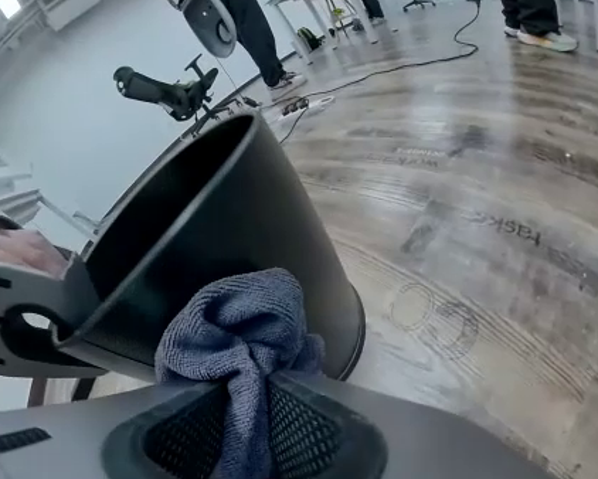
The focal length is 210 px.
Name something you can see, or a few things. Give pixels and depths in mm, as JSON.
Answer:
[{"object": "cloth", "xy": [231, 332], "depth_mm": 95}]

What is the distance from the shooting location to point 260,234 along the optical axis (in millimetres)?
110

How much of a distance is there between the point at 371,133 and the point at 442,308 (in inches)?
18.55

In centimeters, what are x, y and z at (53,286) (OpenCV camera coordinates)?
(-14.9, 2.5, 7.6)

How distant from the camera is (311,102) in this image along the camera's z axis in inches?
34.30

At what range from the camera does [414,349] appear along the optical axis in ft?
0.722

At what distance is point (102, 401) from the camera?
0.132 ft

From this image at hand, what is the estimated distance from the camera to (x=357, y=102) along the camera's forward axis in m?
0.732

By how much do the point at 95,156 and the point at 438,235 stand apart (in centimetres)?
376.3

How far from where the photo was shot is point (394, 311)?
0.849 feet

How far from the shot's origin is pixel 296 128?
806 millimetres

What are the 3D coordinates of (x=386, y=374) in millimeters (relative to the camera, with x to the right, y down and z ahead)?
(104, 147, 214)

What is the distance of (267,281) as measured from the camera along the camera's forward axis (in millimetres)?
107

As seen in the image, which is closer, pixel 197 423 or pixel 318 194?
pixel 197 423

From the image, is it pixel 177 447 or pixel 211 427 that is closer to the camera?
pixel 177 447

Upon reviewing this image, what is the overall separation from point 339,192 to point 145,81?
83.59 inches

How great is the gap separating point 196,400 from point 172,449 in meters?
0.021

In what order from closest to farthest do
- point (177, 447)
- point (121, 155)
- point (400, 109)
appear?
point (177, 447)
point (400, 109)
point (121, 155)
